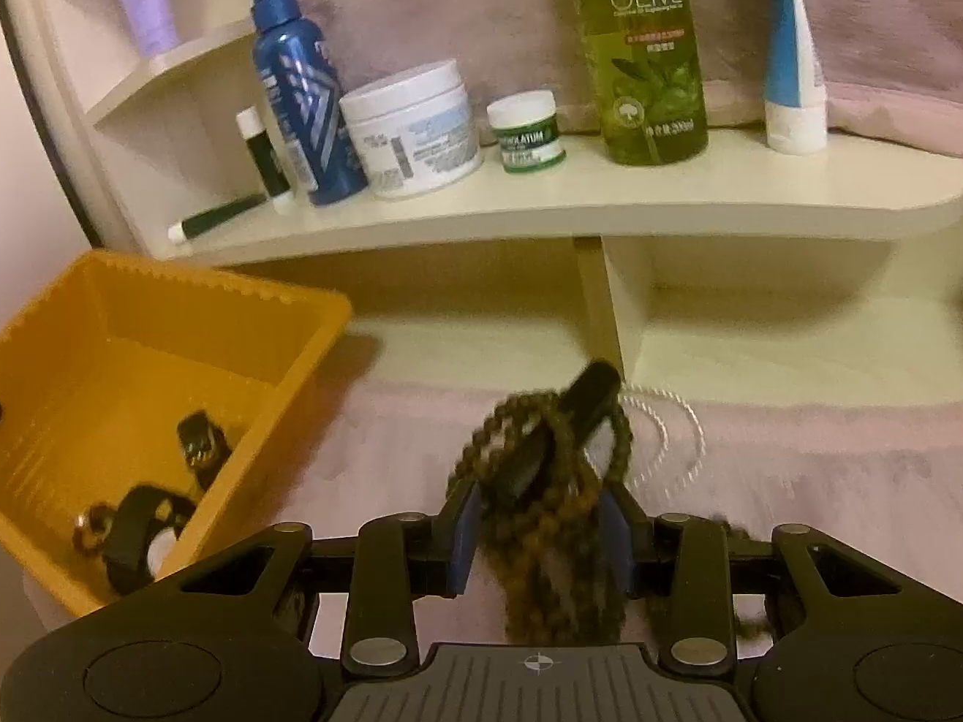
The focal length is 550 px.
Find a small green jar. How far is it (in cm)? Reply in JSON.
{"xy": [532, 132], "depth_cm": 23.0}
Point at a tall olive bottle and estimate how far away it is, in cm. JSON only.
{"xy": [642, 4], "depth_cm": 17.2}
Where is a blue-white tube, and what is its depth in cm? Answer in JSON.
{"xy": [788, 41], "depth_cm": 17.1}
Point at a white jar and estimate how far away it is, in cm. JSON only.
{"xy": [412, 128], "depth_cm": 23.3}
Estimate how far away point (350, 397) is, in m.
0.303
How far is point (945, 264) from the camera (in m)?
0.242
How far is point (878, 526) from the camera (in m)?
0.168
